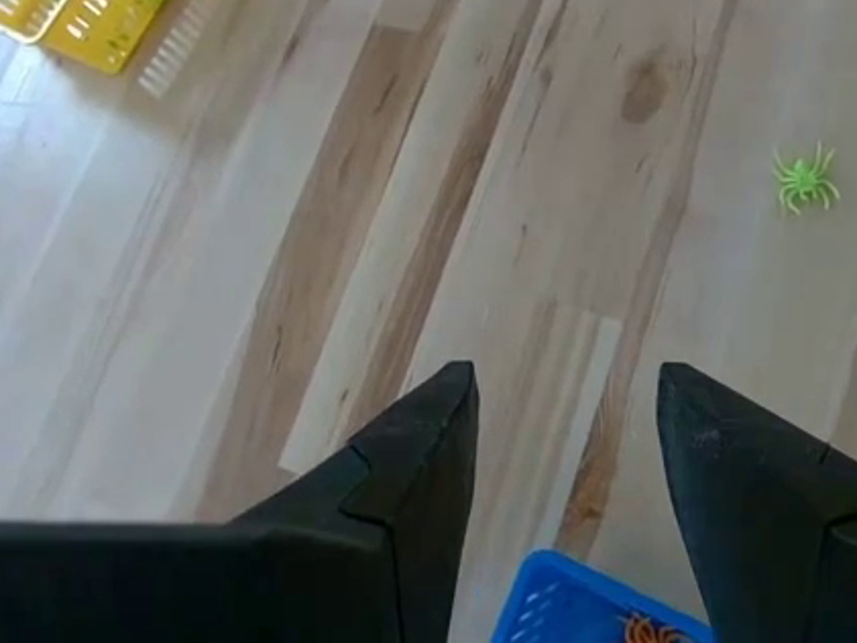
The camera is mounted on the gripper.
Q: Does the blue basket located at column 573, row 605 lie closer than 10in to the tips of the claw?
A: yep
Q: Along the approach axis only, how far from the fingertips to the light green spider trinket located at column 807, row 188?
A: Along where the gripper points, the separation between its tips and the light green spider trinket located at column 807, row 188 is 19.0cm.
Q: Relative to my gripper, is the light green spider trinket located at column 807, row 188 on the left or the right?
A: The light green spider trinket located at column 807, row 188 lies to the gripper's right.
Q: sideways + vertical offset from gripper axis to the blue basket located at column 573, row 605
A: Aligning the claw with the blue basket located at column 573, row 605 in the gripper's own frame takes 1.3cm right and 15.7cm down.
